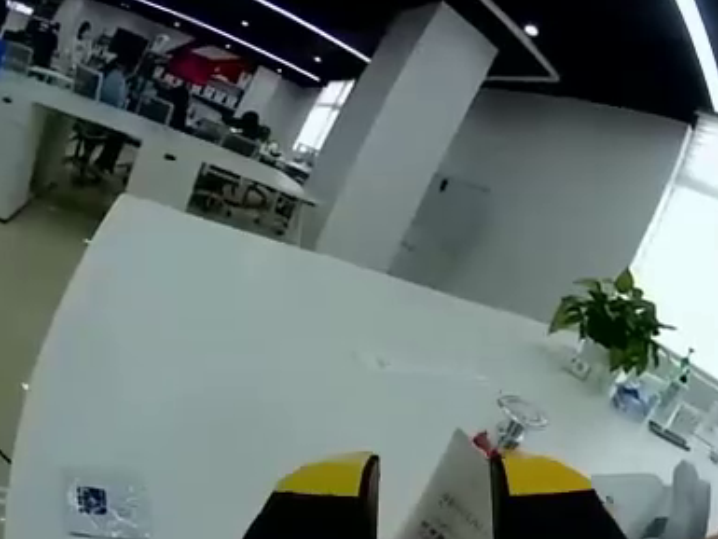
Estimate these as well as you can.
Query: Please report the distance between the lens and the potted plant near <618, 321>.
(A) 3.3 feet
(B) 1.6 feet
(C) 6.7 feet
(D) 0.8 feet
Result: A
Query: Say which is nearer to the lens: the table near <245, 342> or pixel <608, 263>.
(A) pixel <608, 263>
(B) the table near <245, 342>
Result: B
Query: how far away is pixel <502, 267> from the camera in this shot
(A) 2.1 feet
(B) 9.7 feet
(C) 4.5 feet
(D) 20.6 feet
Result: B
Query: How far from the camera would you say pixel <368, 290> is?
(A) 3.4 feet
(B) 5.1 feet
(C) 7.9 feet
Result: A
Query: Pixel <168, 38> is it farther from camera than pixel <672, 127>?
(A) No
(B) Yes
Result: B
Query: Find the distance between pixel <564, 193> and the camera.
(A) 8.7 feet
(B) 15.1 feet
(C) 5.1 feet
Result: A
